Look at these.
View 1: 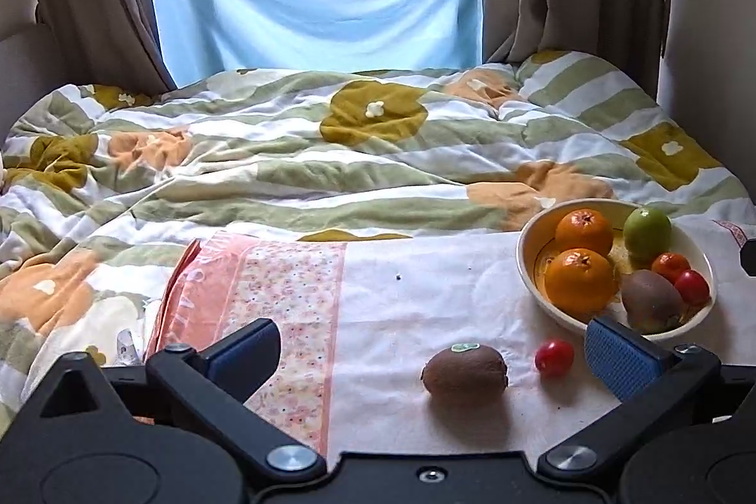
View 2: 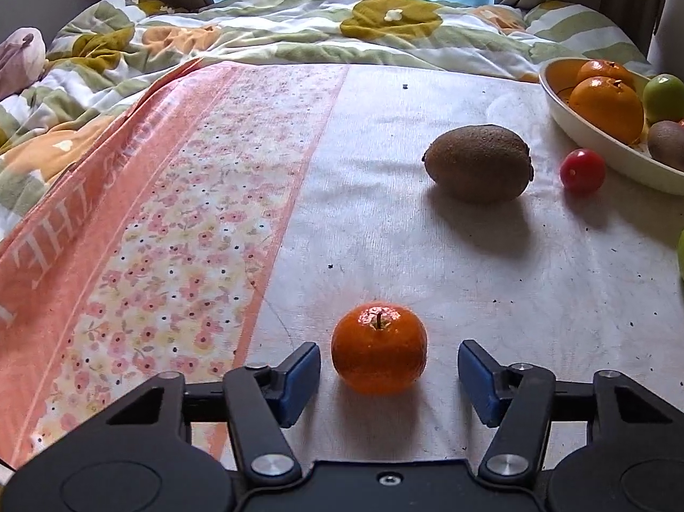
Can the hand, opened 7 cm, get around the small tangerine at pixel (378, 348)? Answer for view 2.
yes
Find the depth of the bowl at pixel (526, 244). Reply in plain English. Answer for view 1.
The bowl at pixel (526, 244) sits about 45.6 cm away.
